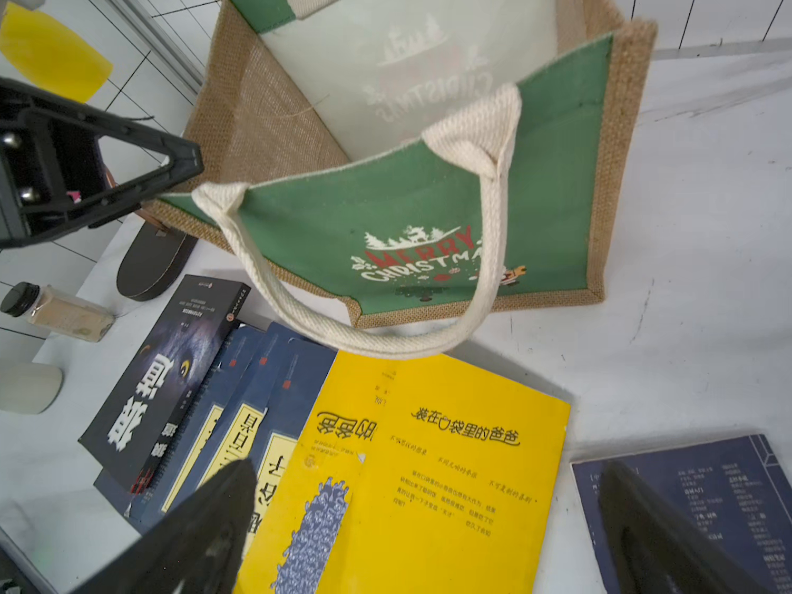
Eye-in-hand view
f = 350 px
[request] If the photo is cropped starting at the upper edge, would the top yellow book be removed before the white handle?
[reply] no
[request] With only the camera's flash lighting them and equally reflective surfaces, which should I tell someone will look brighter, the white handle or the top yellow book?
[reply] the white handle
